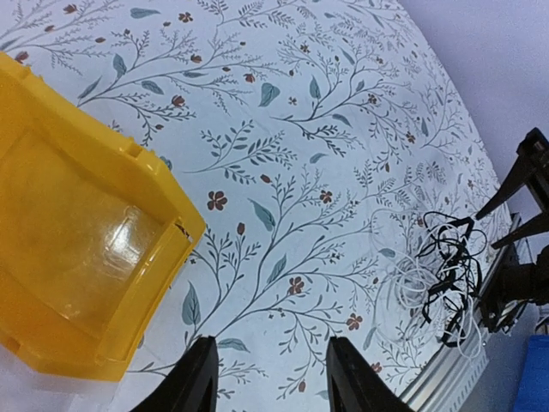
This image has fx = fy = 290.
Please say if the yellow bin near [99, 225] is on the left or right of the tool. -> left
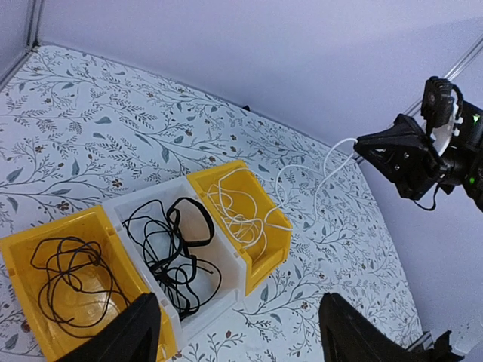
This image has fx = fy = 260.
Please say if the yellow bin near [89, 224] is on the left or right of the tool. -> left
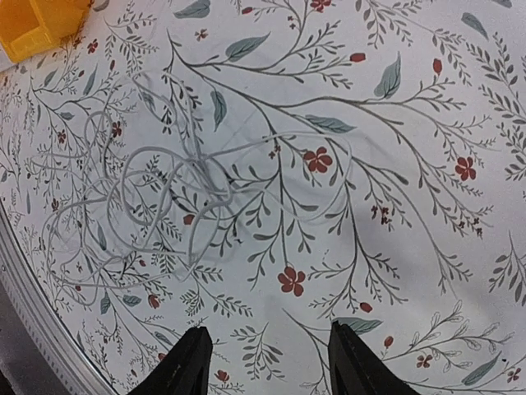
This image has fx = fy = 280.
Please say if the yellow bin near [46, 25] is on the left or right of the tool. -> left
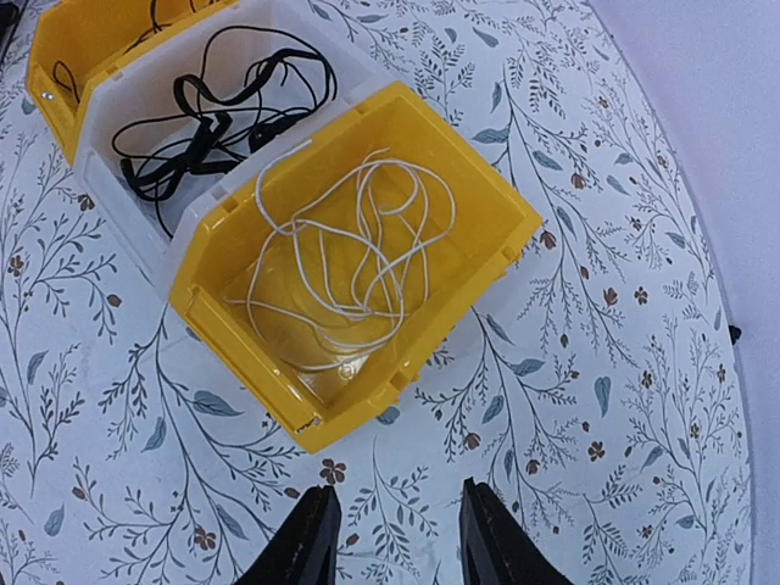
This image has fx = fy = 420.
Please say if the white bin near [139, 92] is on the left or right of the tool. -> left
